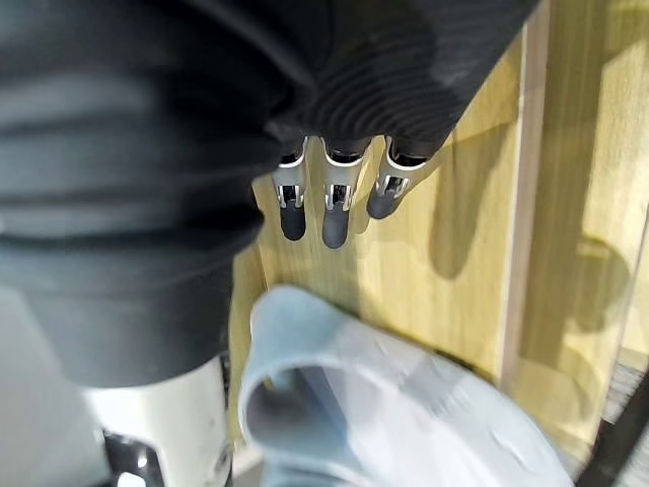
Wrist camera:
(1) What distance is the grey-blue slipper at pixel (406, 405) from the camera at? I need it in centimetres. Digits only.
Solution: 15.2
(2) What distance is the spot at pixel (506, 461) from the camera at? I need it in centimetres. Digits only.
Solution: 12.9
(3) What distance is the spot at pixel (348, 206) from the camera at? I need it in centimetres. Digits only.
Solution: 14.3
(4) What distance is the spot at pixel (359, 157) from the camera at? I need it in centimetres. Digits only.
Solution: 11.0
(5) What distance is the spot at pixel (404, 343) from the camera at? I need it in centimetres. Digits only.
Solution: 16.4
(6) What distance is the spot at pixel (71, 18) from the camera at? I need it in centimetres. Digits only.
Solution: 3.1
